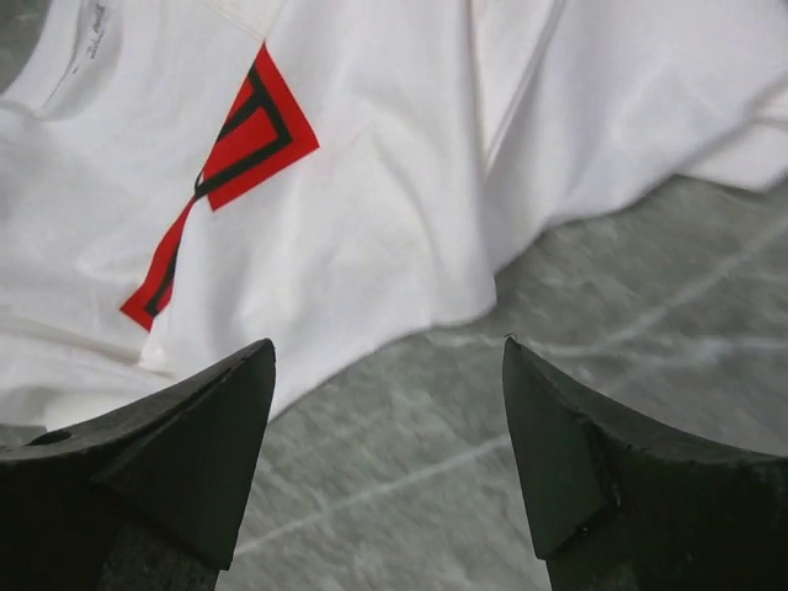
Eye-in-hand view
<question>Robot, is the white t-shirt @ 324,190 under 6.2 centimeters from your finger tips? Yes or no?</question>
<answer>No.</answer>
